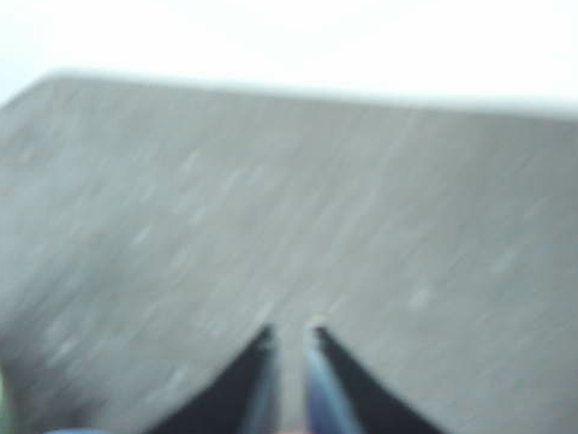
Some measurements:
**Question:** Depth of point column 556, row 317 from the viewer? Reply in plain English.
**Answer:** The depth is 44.7 cm.

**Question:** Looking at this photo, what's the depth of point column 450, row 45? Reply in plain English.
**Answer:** It's 67.8 cm away.

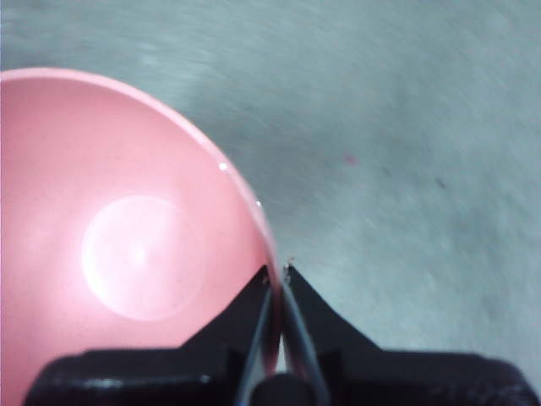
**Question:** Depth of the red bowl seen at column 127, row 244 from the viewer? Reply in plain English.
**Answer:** The depth is 19.1 cm.

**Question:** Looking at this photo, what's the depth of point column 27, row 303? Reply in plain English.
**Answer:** It's 17.7 cm away.

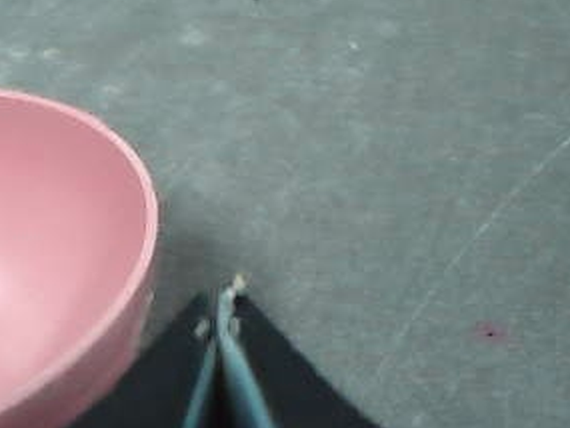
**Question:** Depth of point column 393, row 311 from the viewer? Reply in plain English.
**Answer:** The depth is 30.8 cm.

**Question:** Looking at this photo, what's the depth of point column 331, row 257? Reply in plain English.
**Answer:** It's 32.9 cm away.

